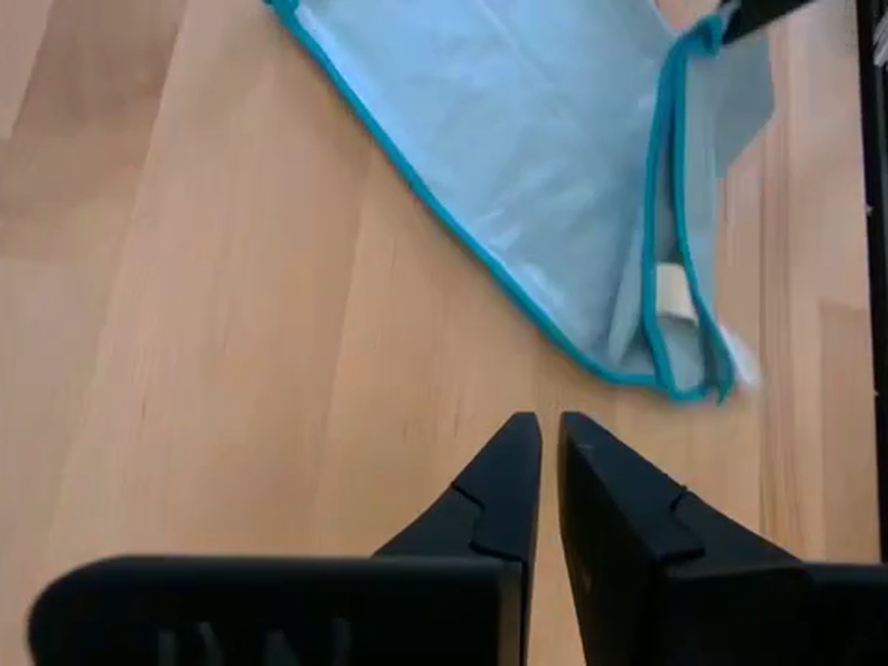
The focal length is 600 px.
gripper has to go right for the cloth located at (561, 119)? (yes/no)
Yes.
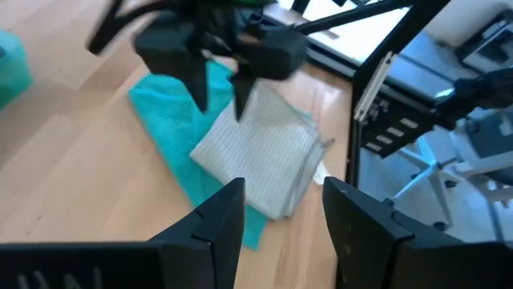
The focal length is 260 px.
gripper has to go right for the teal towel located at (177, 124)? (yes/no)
No.
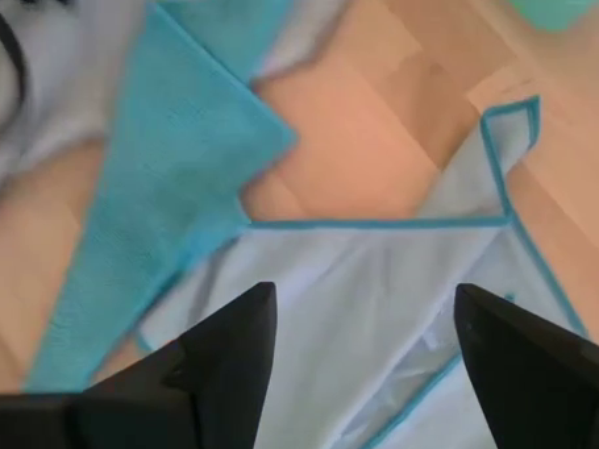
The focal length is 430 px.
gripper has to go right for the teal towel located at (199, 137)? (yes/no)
No.
